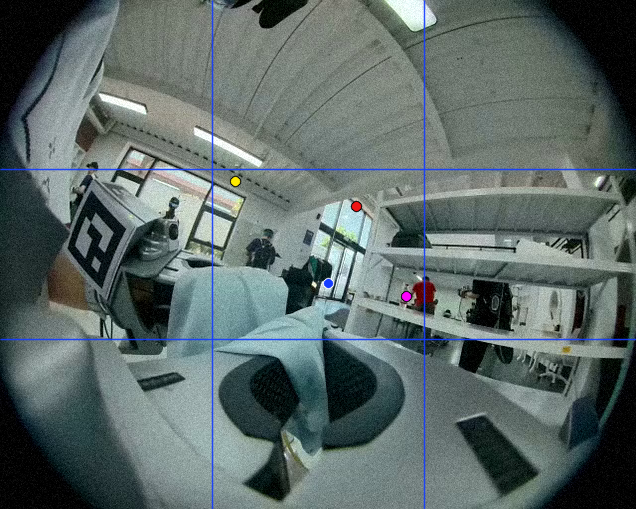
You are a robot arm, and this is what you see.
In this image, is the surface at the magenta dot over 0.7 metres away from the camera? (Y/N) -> Y
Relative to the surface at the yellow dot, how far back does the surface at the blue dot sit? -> By about 2.3 metres.
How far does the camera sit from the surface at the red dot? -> 6.1 metres, roughly.
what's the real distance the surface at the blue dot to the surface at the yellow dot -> My estimate is 4.4 metres.
